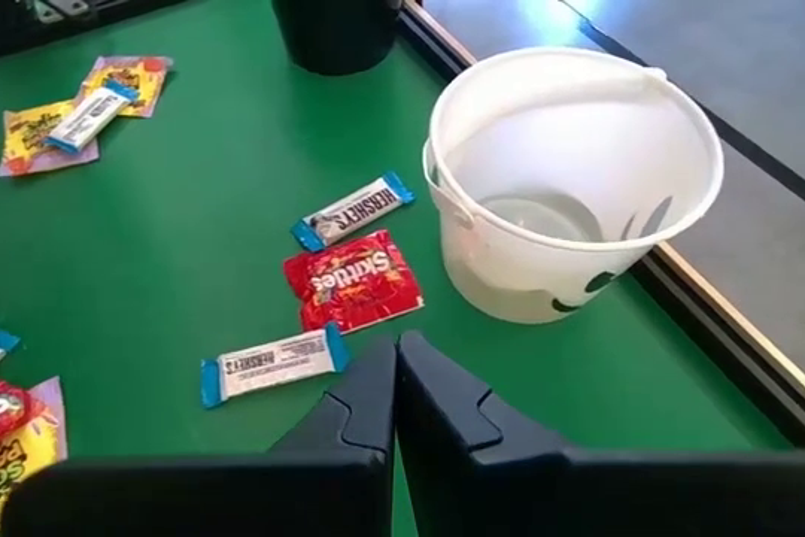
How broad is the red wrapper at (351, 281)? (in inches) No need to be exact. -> 3in
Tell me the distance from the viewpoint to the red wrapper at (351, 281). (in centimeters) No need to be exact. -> 34cm
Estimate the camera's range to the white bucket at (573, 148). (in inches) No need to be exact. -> 13in
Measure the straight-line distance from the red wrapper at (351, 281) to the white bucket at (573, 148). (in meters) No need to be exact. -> 0.18m
